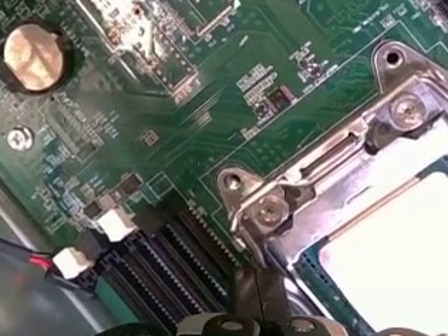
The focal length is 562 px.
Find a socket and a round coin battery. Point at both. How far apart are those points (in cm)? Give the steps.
Socket: at (383, 130), depth ≈ 14.5 cm
Round coin battery: at (34, 56), depth ≈ 16.6 cm
Gap across the image ≈ 9.9 cm
Depth gap = 16.6 − 14.5 = 2.1 cm
Distance = √(gap across the image² + depth gap²) = √(9.9² + 2.1²) = 10.1 cm
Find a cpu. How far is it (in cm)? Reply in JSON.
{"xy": [425, 248], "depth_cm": 14.7}
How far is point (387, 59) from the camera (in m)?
0.147
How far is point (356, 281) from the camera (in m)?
0.153
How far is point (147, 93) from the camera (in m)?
0.165
